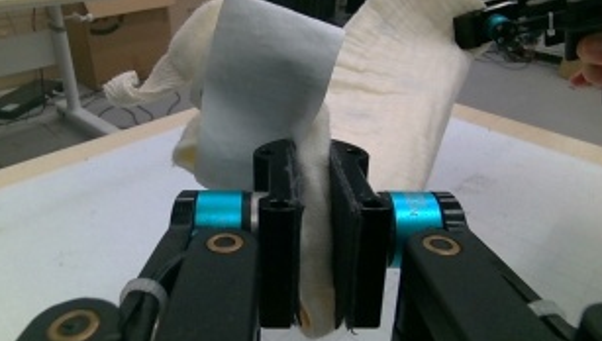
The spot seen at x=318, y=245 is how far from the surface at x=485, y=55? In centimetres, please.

366.4 cm

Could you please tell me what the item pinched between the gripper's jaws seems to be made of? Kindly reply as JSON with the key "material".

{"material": "fabric"}

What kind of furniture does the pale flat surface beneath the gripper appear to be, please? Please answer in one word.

Table

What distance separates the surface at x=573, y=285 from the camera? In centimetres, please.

32.2 cm

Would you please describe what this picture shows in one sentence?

A black robotic gripper with bright blue metallic parts holds a cream cloth with a grey patch above a white surface, while another black mechanical arm appears at the upper right.

